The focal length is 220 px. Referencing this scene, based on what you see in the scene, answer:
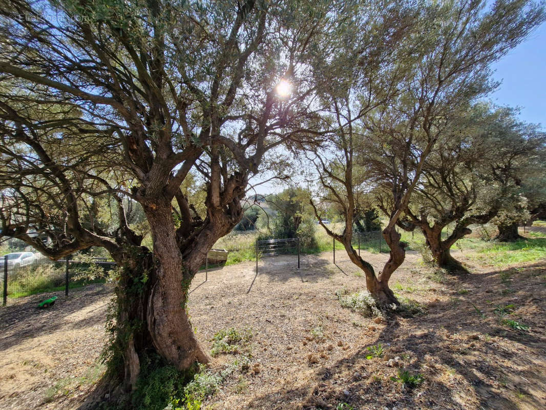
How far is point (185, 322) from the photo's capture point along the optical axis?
319 cm

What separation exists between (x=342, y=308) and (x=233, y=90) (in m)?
5.37

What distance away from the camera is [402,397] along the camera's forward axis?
1.98 m

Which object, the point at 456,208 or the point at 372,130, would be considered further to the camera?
the point at 456,208

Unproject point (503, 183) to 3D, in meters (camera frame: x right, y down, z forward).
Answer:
(8.27, -0.76, 7.98)

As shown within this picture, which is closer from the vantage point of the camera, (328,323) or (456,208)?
(328,323)

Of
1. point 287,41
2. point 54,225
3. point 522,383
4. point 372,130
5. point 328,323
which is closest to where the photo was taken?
point 522,383

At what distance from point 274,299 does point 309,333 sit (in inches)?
92.9

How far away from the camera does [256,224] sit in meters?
17.6

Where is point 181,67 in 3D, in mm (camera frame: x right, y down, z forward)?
(-931, -1393, 2250)

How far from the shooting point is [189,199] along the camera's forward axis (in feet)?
19.7

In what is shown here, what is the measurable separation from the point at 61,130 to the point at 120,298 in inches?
106

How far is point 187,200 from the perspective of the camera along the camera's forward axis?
4637 mm

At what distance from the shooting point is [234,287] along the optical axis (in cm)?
793

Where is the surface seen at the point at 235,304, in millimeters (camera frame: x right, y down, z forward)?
(-1043, 2745, 6152)

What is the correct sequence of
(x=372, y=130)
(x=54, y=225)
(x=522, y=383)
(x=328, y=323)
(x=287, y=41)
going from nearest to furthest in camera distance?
(x=522, y=383)
(x=287, y=41)
(x=54, y=225)
(x=328, y=323)
(x=372, y=130)

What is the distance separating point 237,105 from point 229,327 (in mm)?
4357

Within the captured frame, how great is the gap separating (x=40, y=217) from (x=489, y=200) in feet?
36.6

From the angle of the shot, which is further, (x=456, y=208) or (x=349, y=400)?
(x=456, y=208)

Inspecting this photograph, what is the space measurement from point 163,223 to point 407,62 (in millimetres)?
4941

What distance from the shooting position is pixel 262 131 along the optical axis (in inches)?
130

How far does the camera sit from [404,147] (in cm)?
546

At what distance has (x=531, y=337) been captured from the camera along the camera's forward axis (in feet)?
8.90
